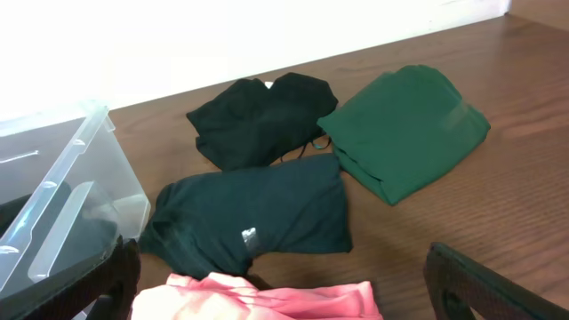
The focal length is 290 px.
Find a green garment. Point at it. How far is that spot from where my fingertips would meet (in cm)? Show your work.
Where the fingertips would meet: at (281, 264), depth ≈ 9.5 cm
Green garment: at (404, 129), depth ≈ 30.5 cm
Ahead = object depth − fingertip depth = 30.5 − 9.5 = 21.0 cm
Right of the fingertips ≈ 13.1 cm
Down from the fingertips ≈ -6.6 cm
Straight-line distance = √(ahead² + right² + down²) = √(21.0² + 13.1² + (-6.6)²) = 25.6 cm
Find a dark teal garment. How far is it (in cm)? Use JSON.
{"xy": [253, 218], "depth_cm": 26.2}
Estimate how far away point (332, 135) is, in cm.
31.8
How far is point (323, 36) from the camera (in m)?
0.573
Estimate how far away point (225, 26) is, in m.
0.538
